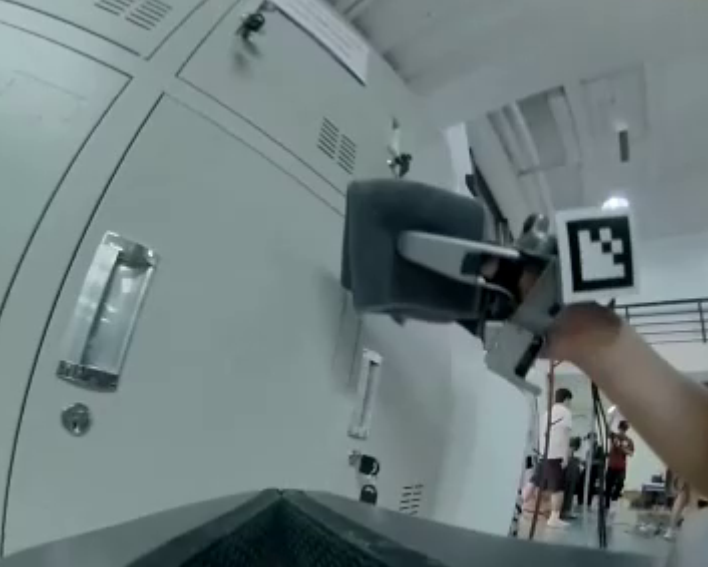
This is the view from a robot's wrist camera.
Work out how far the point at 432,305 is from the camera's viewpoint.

26.8 cm.

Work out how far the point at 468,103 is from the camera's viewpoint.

148.5 cm.

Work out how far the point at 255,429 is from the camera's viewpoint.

22.9 cm.

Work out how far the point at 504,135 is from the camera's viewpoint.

359.0 cm.

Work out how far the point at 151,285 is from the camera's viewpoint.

18.7 cm.

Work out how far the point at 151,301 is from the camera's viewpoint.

18.5 cm.

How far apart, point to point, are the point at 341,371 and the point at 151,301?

21.3 cm.

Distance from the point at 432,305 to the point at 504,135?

417.9 cm.

